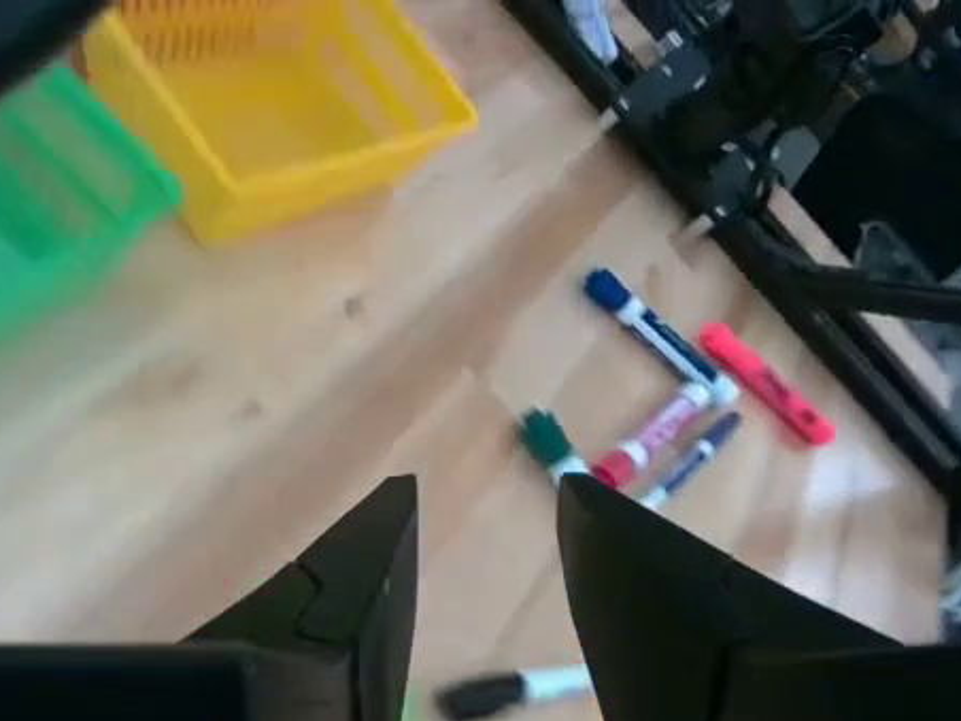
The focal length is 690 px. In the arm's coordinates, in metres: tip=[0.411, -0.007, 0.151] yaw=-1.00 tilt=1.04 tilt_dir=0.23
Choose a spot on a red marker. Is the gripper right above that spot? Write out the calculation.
Red marker: pixel (728, 349)
Where the gripper would land: (229, 689)
Error right in the image ≈ 0.289 m
Error up in the image ≈ 0.234 m
Image right, in the arm's axes = (cos(yaw), sin(yaw)) = (cos(-1.00), sin(-1.00)) = (0.540, -0.841)
Image up, in the arm's axes = (-sin(yaw), cos(yaw)) = (0.841, 0.540)
Move = error right × image right + error up × image up = 0.289 × (0.540, -0.841) + 0.234 × (0.841, 0.540) = (0.353, -0.117) m
New position = tip + move = (0.411, -0.007) + (0.353, -0.117) = (0.764, -0.124) m
Length of the move = √(0.353² + (-0.117)²) = 0.372 m
Lined up (within 0.02 m)? 0.372 ≥ 0.02, so no
